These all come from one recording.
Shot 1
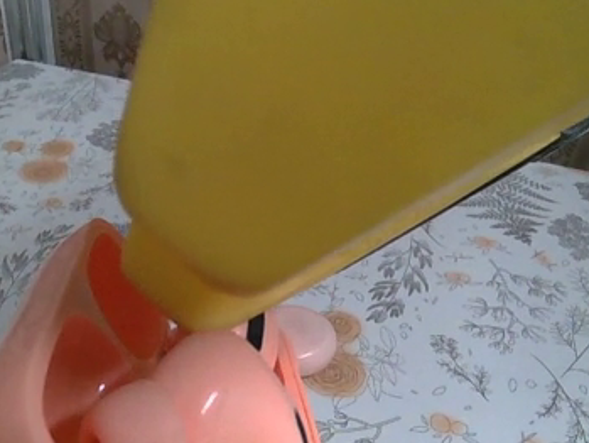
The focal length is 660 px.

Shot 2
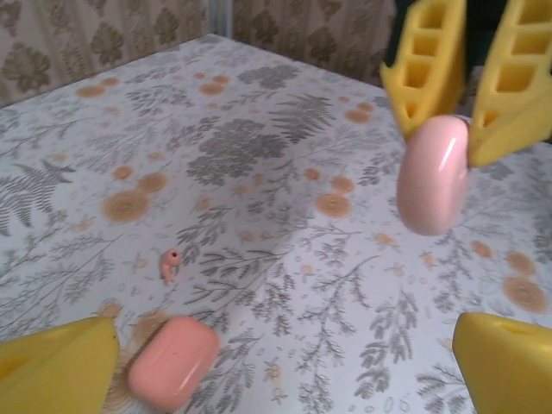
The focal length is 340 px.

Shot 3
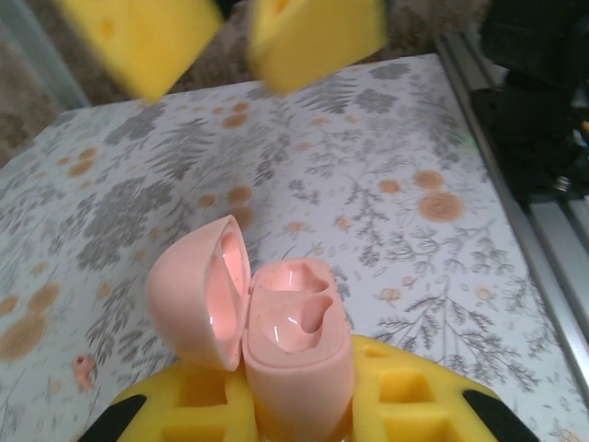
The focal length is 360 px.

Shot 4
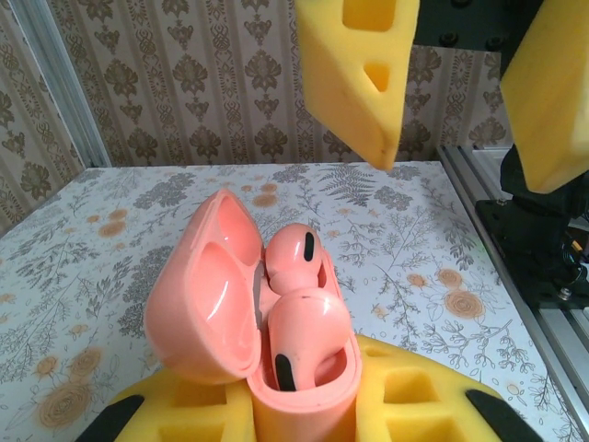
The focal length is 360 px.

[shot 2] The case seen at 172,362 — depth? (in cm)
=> Roughly 22.1 centimetres
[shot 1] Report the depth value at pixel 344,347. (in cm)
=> Roughly 39.7 centimetres
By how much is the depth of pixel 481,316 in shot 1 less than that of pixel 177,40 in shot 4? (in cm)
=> 20.6 centimetres
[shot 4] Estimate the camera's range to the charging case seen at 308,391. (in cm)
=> Roughly 6.8 centimetres
